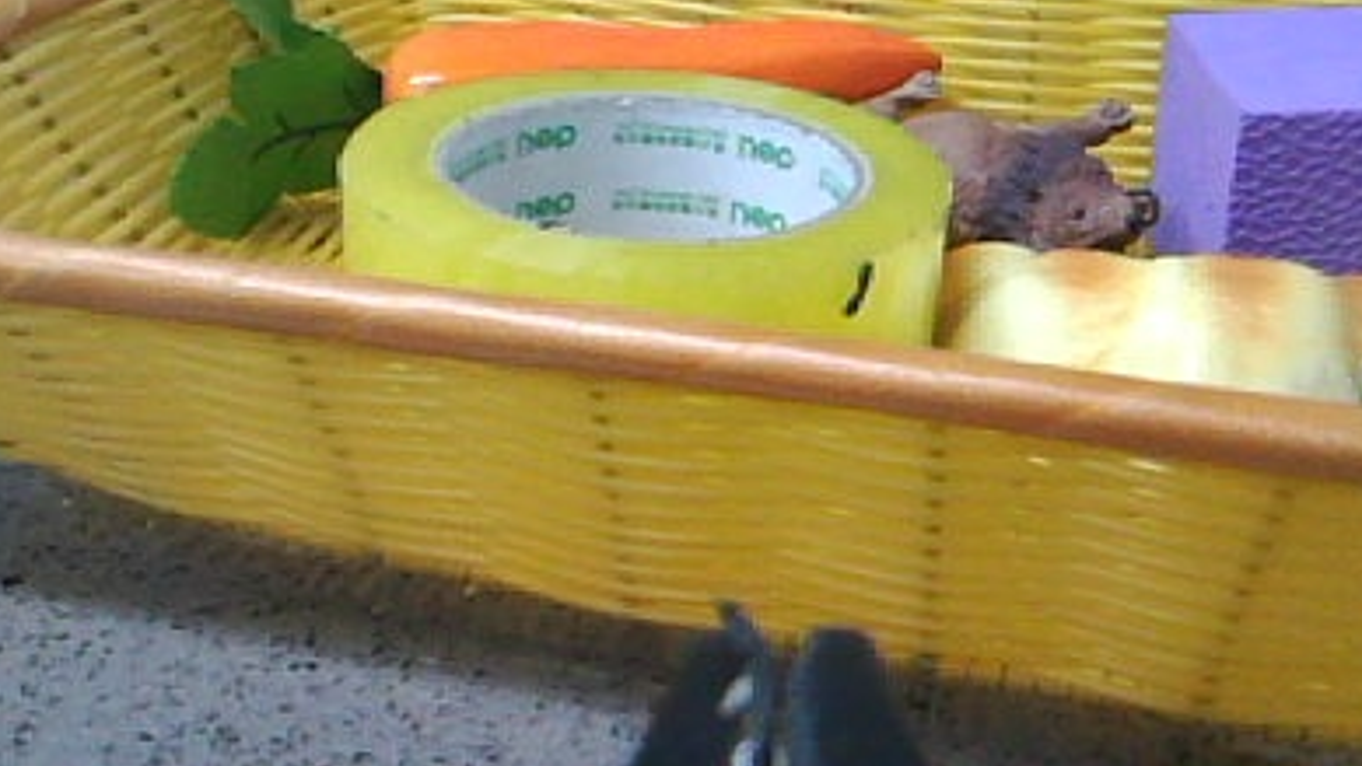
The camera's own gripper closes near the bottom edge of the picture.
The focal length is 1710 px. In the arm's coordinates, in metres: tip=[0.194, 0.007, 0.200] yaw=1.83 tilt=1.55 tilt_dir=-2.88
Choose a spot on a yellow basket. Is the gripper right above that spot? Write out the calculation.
Yellow basket: pixel (698, 431)
Spot straight below the gripper: below the picture
Offset right in the picture ≈ -0.009 m
Offset up in the picture ≈ 0.102 m
Picture right, in the arm's axes = (cos(yaw), sin(yaw)) = (cos(1.83), sin(1.83)) = (-0.256, 0.967)
Picture up, in the arm's axes = (-sin(yaw), cos(yaw)) = (-0.967, -0.256)
Move = offset right × picture right + offset up × picture up = -0.009 × (-0.256, 0.967) + 0.102 × (-0.967, -0.256) = (-0.096, -0.035) m
Target = tip + move = (0.194, 0.007) + (-0.096, -0.035) = (0.098, -0.028) m
Distance to move = √((-0.096)² + (-0.035)²) = 0.102 m
Lined up (within 0.02 m)? 0.102 ≥ 0.02, so no
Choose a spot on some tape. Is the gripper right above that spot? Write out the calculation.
Tape: pixel (649, 201)
Spot straight below the gripper: below the picture
Offset right in the picture ≈ -0.023 m
Offset up in the picture ≈ 0.244 m
Picture right, in the arm's axes = (cos(yaw), sin(yaw)) = (cos(1.83), sin(1.83)) = (-0.256, 0.967)
Picture up, in the arm's axes = (-sin(yaw), cos(yaw)) = (-0.967, -0.256)
Move = offset right × picture right + offset up × picture up = -0.023 × (-0.256, 0.967) + 0.244 × (-0.967, -0.256) = (-0.230, -0.085) m
Target = tip + move = (0.194, 0.007) + (-0.230, -0.085) = (-0.036, -0.078) m
Distance to move = √((-0.230)² + (-0.085)²) = 0.245 m
Lined up (within 0.02 m)? 0.245 ≥ 0.02, so no
